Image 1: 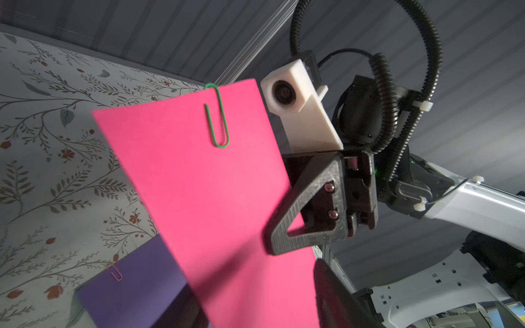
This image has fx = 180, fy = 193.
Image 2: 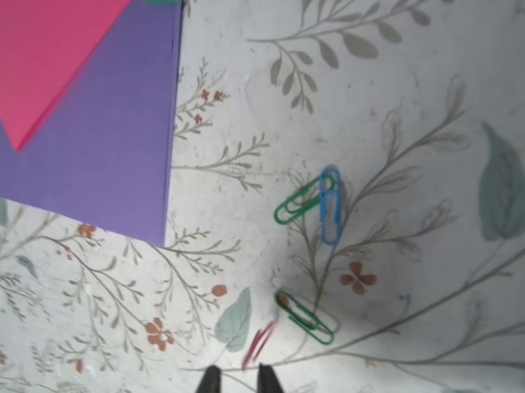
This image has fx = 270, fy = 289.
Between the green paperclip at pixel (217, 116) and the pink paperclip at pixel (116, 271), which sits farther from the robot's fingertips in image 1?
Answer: The pink paperclip
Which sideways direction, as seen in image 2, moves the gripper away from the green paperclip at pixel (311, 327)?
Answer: Left
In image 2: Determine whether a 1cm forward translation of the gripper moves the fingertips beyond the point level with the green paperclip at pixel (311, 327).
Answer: No
